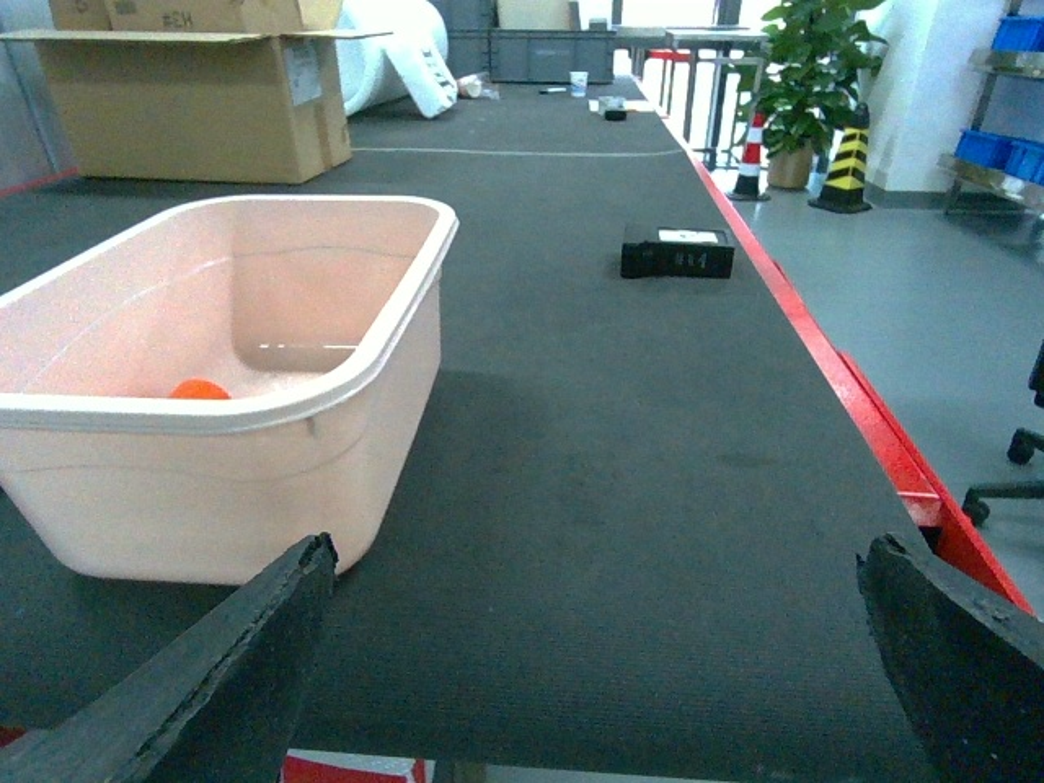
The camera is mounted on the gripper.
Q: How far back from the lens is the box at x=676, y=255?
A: 81.4 cm.
